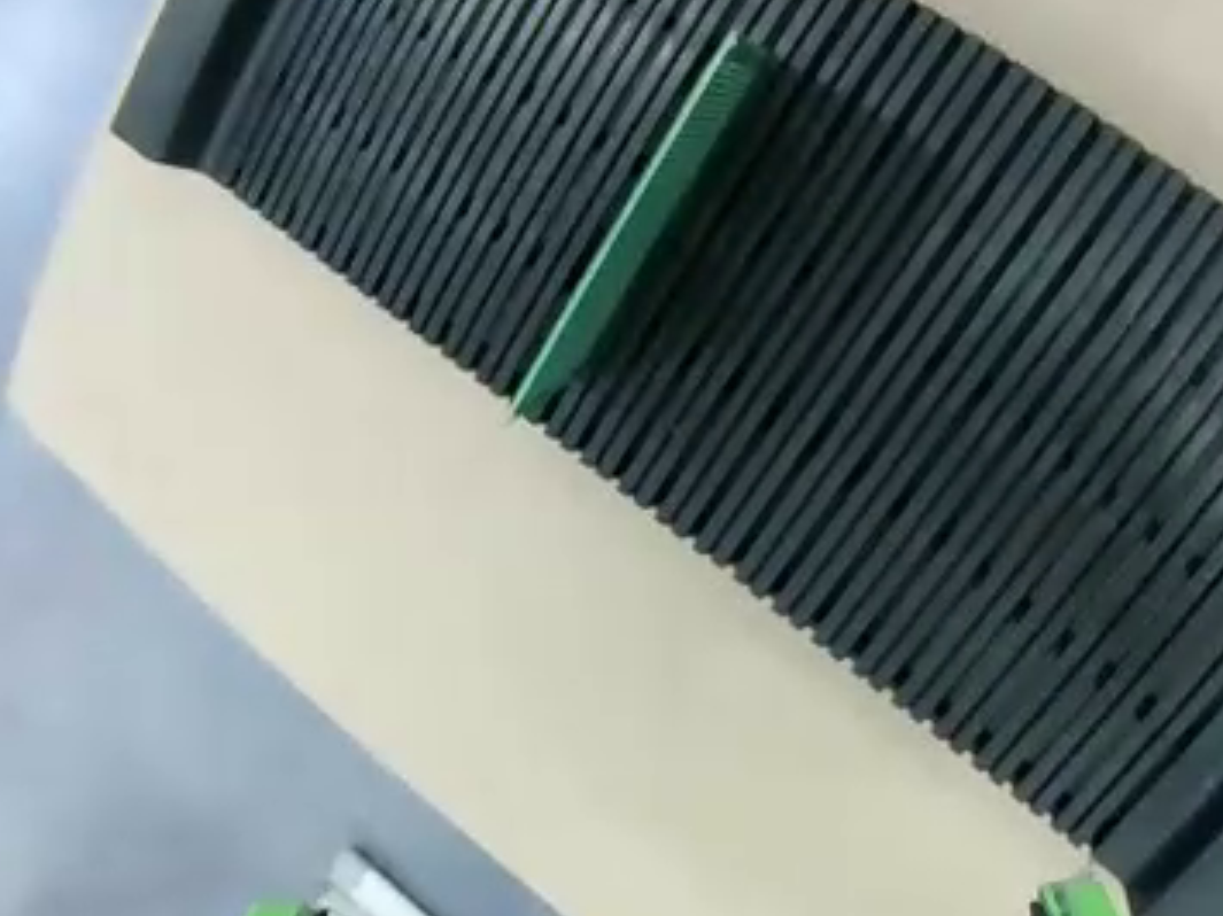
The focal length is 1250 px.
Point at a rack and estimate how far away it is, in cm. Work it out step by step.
Location: (966, 383)
Endpoints: (655, 516), (1012, 60)
Span in pixels = sqrt((1012 - 655)^2 + (516 - 60)^2) = 579 px
Actual span ≈ 17.9 cm
Depth = focal length * actual span / span in pixels = 1250 * 17.9 / 579 = 38.6 cm
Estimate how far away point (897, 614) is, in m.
0.376
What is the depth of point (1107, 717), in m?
0.357
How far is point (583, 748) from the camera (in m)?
0.442
